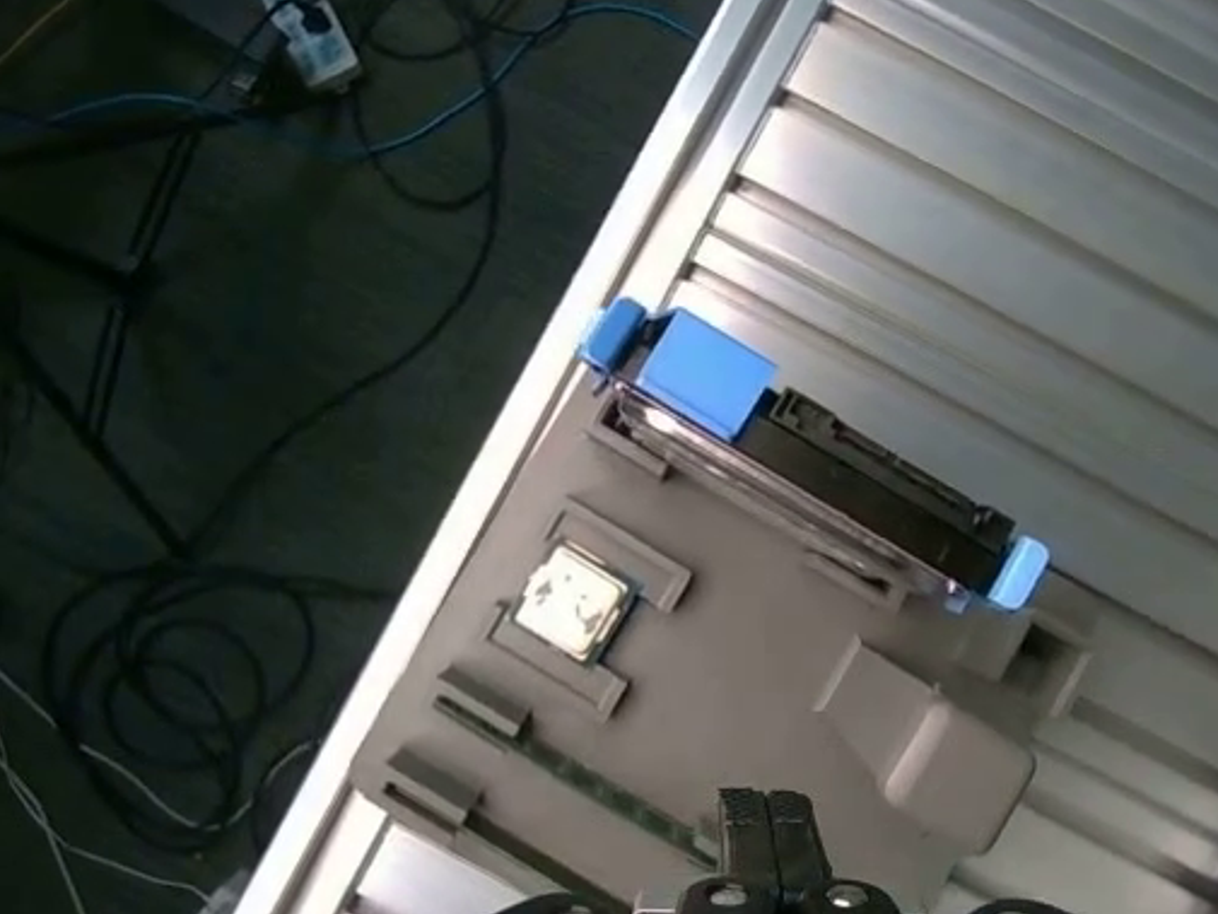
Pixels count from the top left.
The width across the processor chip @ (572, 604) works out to 3.6 cm.
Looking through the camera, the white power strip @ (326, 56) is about 119.5 cm away.
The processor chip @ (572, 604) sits 35.2 cm from the camera.
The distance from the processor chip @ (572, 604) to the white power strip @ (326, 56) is 109.9 cm.
